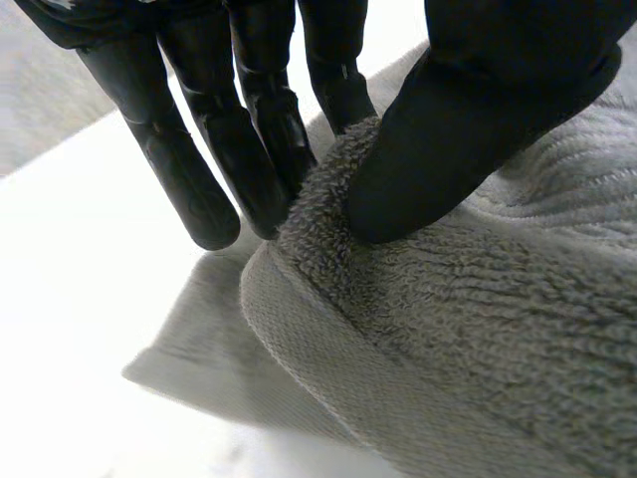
Q: How far from the camera would you say the spot at <62, 206> is? Give it in cm. Leave out the unit.
A: 37.3
Q: Tell me the distance from the viewpoint to the spot at <96, 236>. Give it in cm. Leave out the unit.
A: 29.4
Q: Is the spot at <92, 93> less than 90 cm from the camera? Answer yes or no.
A: Yes
Q: Depth estimate for the spot at <84, 137>, please. Give it in cm. Leave out the unit.
A: 52.7
Q: I need the actual distance from the spot at <62, 206> to the spot at <92, 93>, not the on-screen one. Give it in cm. Leave out the unit.
A: 26.9
Q: As seen in the photo, which lies farther from the camera: the spot at <79, 305> or the spot at <12, 262>?
A: spot at <12, 262>
